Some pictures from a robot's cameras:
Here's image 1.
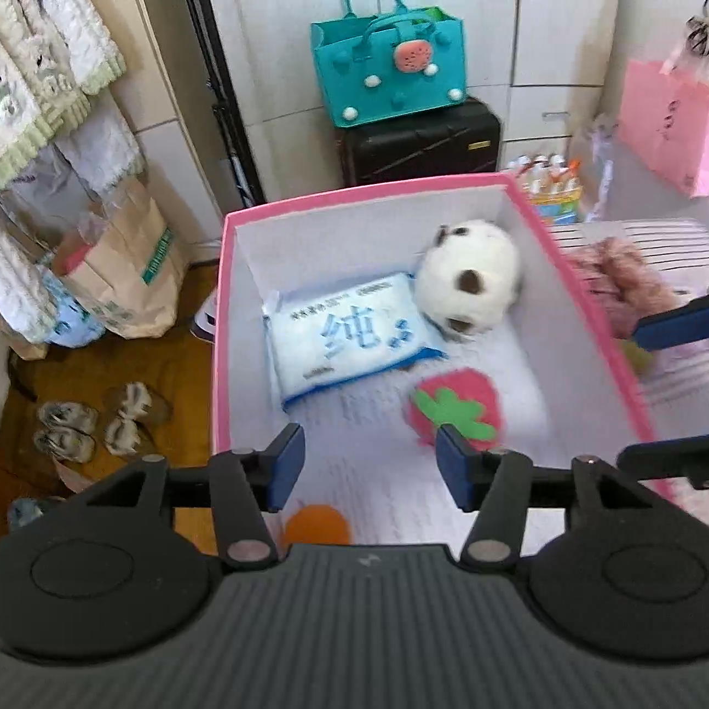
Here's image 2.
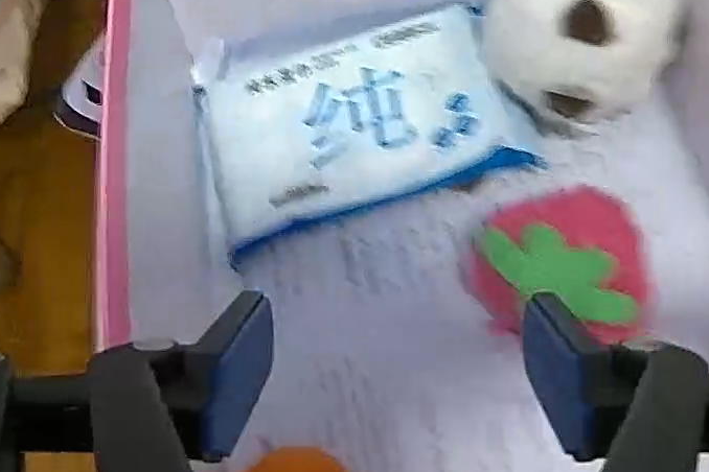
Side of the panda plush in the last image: right.
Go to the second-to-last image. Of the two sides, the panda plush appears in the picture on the right.
